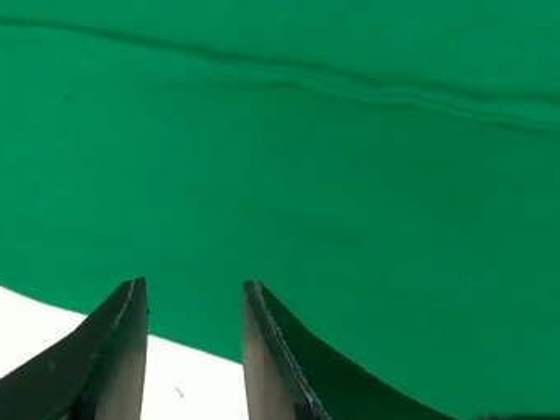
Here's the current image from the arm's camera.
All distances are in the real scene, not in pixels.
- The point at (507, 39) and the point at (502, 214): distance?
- Approx. 56 mm.
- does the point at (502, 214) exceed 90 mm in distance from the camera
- Yes.
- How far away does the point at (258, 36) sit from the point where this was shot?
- Approx. 232 mm.
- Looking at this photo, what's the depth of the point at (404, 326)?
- Approx. 238 mm.
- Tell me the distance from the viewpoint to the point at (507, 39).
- Approx. 214 mm.
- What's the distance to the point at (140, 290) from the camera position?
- Approx. 138 mm.
